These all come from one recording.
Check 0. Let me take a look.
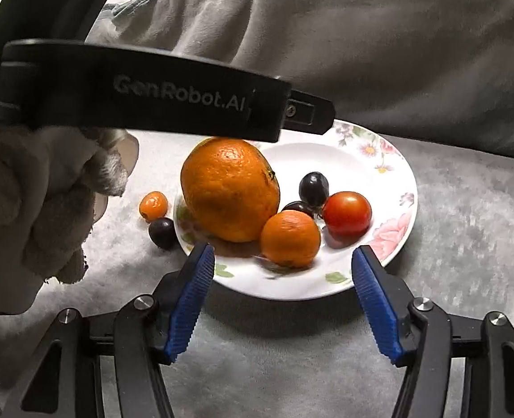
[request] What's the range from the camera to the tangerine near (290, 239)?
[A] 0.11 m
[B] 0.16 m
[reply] B
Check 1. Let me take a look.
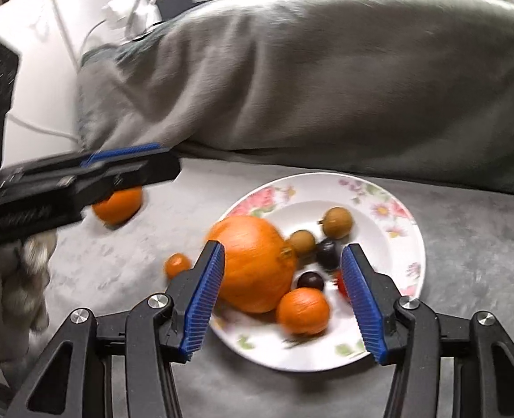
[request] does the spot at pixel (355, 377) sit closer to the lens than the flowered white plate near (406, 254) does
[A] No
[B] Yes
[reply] B
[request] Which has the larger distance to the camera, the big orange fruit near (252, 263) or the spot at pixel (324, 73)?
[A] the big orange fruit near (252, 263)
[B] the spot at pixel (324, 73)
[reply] B
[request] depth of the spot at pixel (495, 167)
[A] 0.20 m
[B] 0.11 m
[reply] A
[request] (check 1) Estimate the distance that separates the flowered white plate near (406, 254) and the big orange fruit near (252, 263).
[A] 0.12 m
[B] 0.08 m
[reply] A
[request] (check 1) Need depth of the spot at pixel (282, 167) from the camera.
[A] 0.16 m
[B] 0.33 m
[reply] B
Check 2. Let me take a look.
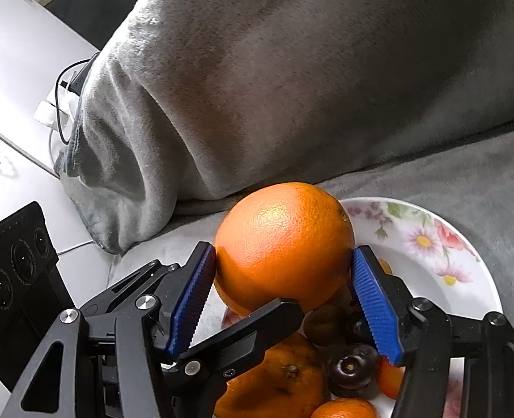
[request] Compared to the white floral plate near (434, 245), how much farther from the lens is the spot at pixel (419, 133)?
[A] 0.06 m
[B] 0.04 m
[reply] B
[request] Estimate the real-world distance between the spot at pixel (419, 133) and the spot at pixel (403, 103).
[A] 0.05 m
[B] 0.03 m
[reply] B
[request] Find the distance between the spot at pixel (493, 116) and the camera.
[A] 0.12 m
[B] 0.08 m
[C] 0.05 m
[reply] A
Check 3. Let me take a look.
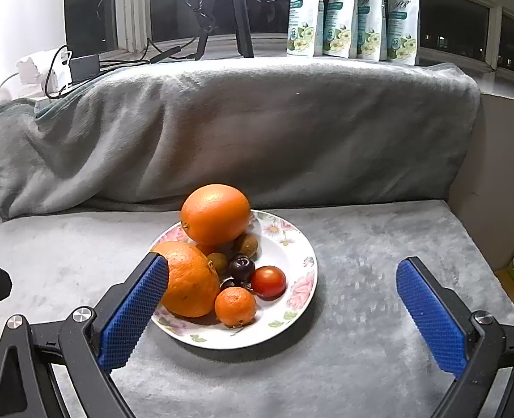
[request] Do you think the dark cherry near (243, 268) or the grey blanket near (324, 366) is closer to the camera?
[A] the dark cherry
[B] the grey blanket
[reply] B
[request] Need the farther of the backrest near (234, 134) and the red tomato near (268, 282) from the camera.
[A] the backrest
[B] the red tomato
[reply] A
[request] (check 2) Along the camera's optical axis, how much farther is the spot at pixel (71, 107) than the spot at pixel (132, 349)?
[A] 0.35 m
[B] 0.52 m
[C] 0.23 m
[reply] C
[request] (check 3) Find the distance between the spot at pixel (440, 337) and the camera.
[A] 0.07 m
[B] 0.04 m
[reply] A
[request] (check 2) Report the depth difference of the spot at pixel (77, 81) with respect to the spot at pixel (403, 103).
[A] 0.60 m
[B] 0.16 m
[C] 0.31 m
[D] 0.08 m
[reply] B
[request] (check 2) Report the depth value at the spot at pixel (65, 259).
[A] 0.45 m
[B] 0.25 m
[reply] A
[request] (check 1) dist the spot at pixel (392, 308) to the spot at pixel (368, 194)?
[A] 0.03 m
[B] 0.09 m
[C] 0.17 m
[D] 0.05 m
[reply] C
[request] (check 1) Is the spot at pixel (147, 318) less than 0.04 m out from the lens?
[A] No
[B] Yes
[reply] A
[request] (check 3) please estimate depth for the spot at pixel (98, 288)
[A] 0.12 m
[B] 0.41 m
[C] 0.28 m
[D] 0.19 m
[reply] C
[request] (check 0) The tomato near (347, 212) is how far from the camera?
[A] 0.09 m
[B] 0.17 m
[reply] B
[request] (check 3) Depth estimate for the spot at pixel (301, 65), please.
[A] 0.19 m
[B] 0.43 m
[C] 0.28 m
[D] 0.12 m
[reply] C
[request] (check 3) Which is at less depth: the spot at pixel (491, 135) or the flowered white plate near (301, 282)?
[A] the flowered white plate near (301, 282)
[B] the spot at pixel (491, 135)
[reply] A
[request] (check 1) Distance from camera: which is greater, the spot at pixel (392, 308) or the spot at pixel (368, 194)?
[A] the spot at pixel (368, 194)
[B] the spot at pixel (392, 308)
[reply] A
